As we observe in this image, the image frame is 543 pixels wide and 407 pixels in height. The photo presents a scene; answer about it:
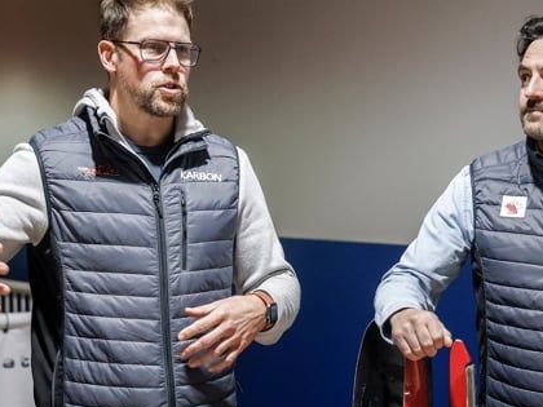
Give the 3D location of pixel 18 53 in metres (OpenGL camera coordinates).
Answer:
(-1.55, 0.92, -5.09)

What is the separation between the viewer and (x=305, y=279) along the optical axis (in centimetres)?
343

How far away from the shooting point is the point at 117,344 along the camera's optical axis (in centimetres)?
181

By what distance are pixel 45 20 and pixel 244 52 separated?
66.9 inches

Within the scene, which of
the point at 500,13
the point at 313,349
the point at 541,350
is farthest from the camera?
the point at 313,349

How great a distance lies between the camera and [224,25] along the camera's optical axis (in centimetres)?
370

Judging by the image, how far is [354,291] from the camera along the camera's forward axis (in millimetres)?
3220

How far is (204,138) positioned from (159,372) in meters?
0.57

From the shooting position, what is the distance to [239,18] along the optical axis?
365 cm

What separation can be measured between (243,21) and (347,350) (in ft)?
4.96

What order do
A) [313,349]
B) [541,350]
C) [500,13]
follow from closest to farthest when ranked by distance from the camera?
[541,350] → [500,13] → [313,349]

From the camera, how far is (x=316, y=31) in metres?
3.36

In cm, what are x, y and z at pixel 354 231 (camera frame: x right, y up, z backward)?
(33, -11, -325)

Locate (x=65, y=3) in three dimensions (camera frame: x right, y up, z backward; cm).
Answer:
(-115, 112, -461)

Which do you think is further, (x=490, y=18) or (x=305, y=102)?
(x=305, y=102)

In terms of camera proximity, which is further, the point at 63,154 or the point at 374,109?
the point at 374,109

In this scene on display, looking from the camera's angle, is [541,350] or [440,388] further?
[440,388]

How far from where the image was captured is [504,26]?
2733mm

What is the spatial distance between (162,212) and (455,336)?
1429 millimetres

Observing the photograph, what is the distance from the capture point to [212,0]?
3.75 meters

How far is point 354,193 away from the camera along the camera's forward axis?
3247 millimetres

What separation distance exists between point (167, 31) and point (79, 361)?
0.78 metres

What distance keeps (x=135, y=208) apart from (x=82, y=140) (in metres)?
0.21
